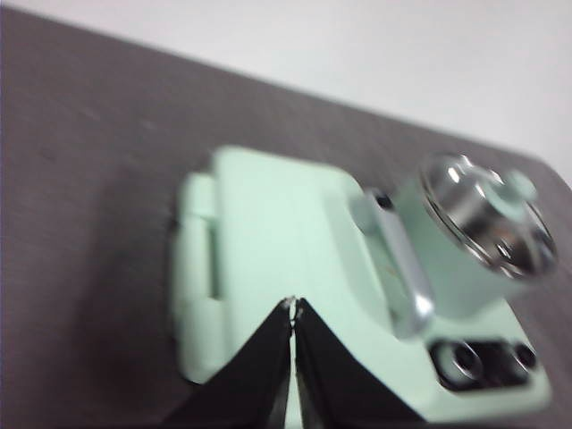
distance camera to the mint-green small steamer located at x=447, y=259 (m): 0.362
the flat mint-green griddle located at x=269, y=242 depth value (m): 0.331
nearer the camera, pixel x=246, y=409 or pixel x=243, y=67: pixel x=246, y=409
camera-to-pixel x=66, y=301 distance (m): 0.320
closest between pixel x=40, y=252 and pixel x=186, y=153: pixel x=40, y=252
